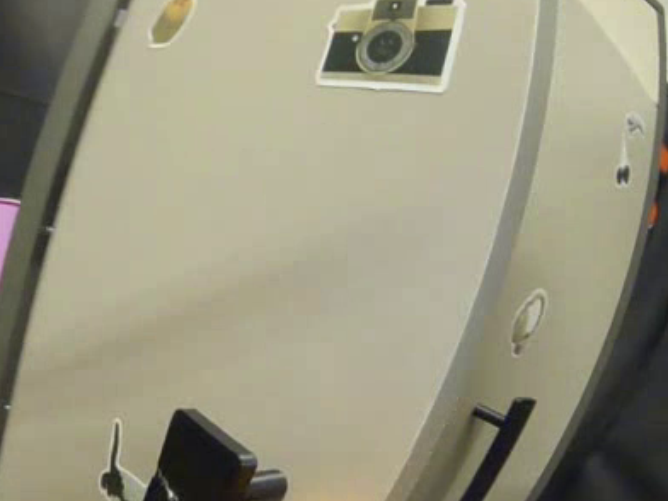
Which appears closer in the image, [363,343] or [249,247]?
[363,343]

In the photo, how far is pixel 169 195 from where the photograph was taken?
0.677 ft

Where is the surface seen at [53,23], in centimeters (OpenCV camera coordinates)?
(-31.1, -31.8, 53.5)

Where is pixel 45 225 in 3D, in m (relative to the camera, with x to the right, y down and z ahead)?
(-0.154, -0.017, 0.263)

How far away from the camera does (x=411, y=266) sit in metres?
0.139

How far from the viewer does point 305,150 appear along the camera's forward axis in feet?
0.554

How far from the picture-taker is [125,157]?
0.234 m

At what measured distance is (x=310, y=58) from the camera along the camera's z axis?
17.6 centimetres

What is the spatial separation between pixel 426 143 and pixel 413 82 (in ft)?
0.074

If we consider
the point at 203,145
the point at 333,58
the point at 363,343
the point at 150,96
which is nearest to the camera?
the point at 363,343

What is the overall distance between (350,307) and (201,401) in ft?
0.219

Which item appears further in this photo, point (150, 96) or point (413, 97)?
point (150, 96)

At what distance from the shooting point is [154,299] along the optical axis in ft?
0.653

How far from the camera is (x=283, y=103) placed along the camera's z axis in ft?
0.587

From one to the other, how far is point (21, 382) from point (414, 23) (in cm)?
27.7

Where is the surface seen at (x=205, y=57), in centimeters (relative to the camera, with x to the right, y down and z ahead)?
(-5.0, -9.3, 21.3)

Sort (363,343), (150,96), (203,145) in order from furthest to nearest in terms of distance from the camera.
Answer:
1. (150,96)
2. (203,145)
3. (363,343)

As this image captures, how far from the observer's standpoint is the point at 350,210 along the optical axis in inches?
6.07

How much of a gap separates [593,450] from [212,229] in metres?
1.004

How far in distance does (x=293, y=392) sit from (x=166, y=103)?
0.152 metres

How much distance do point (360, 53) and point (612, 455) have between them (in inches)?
39.64

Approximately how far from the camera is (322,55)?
6.79 inches

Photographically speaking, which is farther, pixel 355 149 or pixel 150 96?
pixel 150 96
